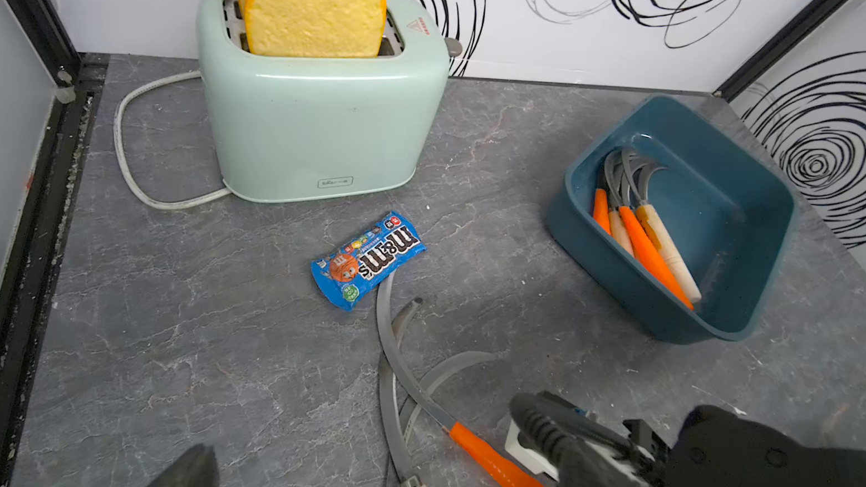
L/R offset to the candy pack near (348,273) from the tips? Answer: 4.0 cm left
Distance the end effector must still advance to draw even with the candy pack near (348,273)? Answer: 26.9 cm
